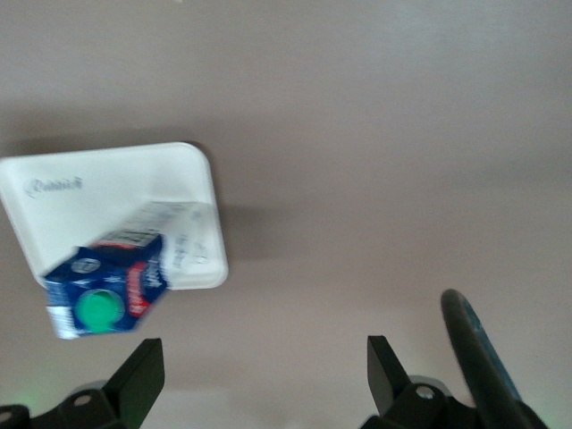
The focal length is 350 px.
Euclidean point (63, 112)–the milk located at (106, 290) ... 280 millimetres
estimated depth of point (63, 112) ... 448 millimetres
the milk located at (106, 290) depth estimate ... 306 millimetres
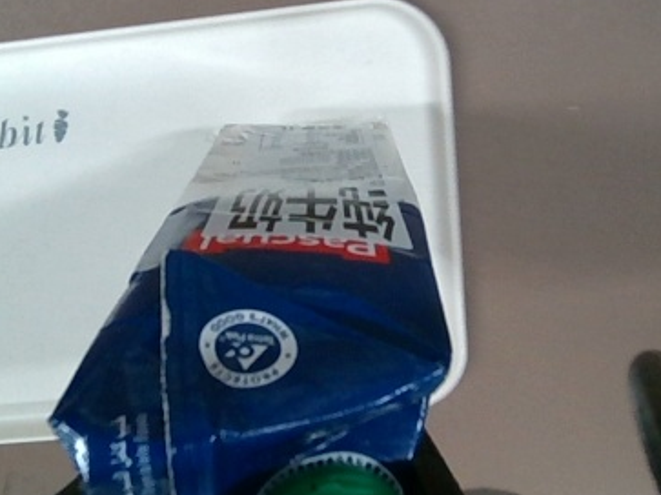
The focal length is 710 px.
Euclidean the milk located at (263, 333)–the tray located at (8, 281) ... 298 millimetres
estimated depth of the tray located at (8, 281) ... 368 millimetres
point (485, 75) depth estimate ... 339 millimetres
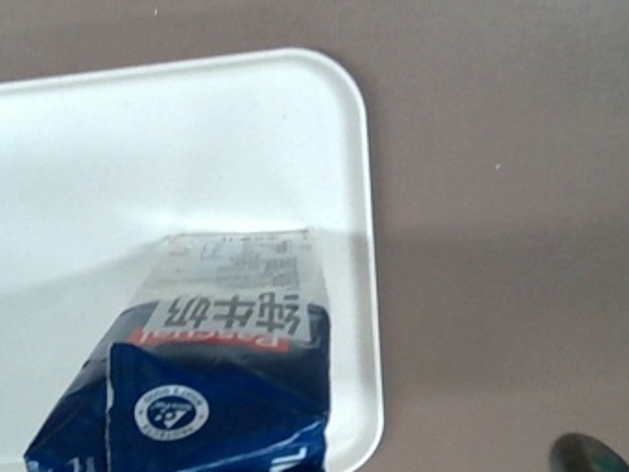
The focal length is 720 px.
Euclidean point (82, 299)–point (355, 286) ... 134 millimetres
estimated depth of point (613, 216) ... 362 millimetres
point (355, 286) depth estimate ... 352 millimetres
